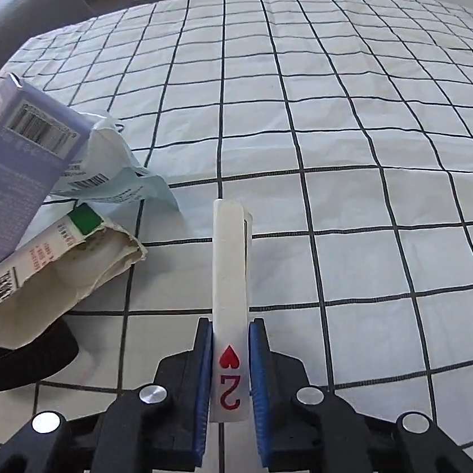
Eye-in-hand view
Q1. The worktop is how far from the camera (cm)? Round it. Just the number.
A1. 18

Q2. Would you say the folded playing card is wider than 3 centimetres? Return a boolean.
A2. false

